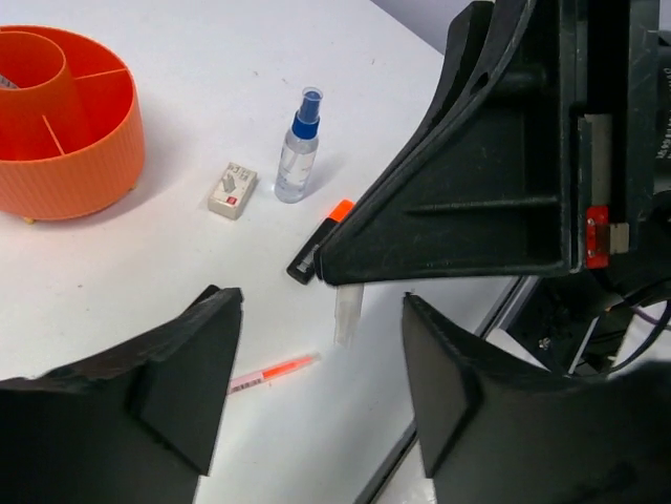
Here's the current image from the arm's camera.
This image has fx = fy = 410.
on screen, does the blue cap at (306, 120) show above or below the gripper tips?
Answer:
Above
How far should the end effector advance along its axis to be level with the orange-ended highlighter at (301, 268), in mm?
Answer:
Approximately 154 mm
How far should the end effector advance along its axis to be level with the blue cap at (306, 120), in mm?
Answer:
Approximately 226 mm
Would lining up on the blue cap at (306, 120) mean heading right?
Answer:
No
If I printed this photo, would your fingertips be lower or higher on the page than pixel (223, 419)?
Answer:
Higher
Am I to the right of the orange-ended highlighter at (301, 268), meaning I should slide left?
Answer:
Yes
